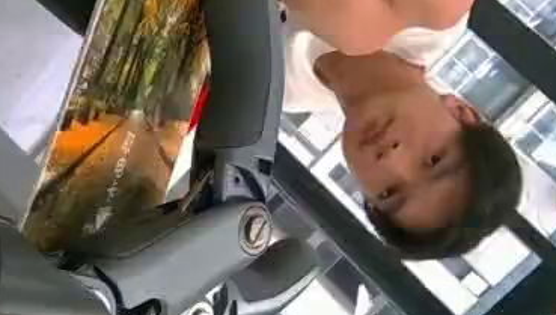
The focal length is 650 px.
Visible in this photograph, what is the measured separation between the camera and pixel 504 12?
3.34 meters

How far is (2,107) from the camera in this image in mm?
2646

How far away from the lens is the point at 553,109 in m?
3.36

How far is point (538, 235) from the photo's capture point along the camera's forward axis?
11.212 ft

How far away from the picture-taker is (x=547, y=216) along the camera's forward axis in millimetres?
3400

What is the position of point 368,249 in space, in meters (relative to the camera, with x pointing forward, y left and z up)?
(3.611, -0.466, -0.479)

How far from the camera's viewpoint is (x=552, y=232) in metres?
3.41

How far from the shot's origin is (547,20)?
11.224 ft

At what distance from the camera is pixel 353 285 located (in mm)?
3844

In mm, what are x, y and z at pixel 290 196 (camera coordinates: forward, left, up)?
(3663, -55, -209)

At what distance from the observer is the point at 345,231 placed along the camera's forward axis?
3.62 meters
